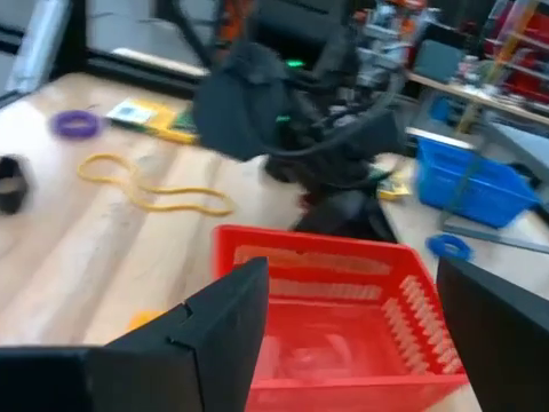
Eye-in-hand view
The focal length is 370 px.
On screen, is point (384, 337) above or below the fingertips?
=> below
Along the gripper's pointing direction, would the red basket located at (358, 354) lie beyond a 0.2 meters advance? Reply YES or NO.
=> NO
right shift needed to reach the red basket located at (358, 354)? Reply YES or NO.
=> YES
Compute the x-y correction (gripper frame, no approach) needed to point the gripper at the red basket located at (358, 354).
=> right by 0.019 meters, down by 0.133 meters
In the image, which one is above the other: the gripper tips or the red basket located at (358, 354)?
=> the gripper tips
